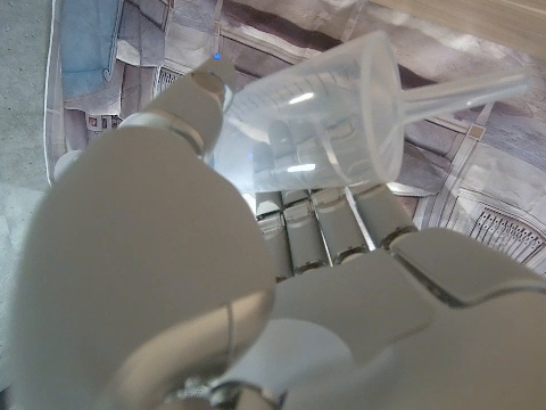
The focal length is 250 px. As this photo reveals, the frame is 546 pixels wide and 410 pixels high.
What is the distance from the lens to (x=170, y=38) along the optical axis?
26.62 inches

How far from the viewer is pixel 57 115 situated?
843 mm

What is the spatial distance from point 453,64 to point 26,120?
1136mm

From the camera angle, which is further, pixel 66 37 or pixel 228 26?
pixel 66 37

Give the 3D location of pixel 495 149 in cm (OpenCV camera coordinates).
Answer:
(44.9, -10.2, 48.1)

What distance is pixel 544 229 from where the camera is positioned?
46.6cm

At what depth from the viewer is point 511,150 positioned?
46.9 centimetres

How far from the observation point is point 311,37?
0.522 metres

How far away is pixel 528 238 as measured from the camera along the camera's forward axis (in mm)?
490

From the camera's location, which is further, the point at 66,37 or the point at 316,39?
the point at 66,37

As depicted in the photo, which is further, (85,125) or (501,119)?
(85,125)

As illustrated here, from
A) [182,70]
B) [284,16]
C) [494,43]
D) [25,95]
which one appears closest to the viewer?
[494,43]

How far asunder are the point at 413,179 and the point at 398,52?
23.1 cm

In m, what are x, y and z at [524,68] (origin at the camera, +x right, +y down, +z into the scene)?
(0.446, -0.221, 0.421)

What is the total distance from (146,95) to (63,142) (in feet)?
1.221

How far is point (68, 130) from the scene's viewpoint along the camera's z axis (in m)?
0.875

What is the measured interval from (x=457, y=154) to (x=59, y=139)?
1145 mm

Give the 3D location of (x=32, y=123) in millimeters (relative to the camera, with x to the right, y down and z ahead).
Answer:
(-732, -228, 839)

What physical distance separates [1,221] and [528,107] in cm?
140.2

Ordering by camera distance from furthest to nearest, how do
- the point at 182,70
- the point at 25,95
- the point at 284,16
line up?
the point at 25,95 > the point at 182,70 > the point at 284,16

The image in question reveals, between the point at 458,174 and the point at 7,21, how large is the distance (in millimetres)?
1147

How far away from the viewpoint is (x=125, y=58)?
765 mm

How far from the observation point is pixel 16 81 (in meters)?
0.768
